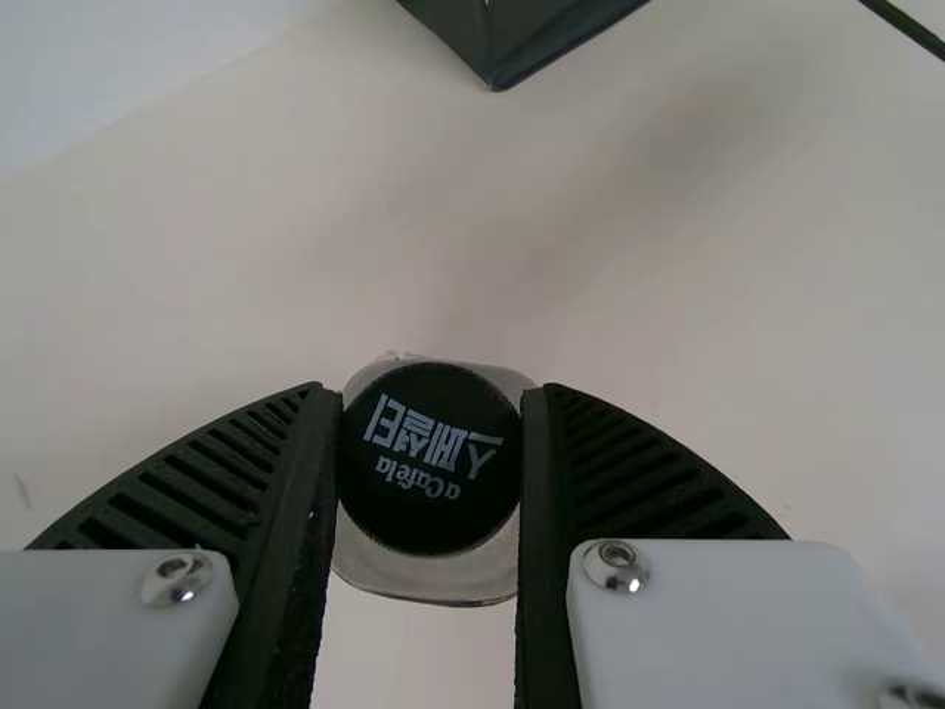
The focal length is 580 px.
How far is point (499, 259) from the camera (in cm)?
34.9
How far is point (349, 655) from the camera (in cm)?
27.0
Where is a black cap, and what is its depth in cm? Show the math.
Position in the image: (428, 443)
Edges: (428, 362), (428, 554)
Span in the image = 554 − 362 = 192 px
Physical span ≈ 3.8 cm
Depth = focal length × physical span / span in the image = 580 × 3.8 / 192 = 11.5 cm
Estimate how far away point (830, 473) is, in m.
0.310
